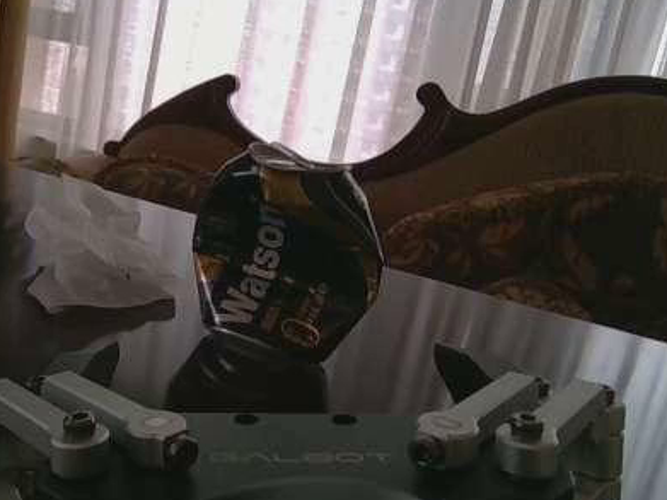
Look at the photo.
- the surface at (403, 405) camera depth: 0.33m
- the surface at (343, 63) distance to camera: 2.33m
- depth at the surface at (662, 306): 1.38m
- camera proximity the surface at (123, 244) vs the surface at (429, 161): The surface at (123, 244)
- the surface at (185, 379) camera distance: 0.30m
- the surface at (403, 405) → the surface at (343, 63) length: 2.13m
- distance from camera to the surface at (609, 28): 2.15m
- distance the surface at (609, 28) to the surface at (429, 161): 0.87m
